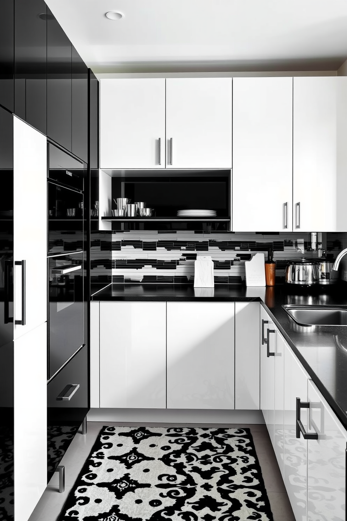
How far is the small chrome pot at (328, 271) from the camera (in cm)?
308.4
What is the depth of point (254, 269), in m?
3.270
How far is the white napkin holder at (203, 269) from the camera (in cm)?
322.3
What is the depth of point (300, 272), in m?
2.998
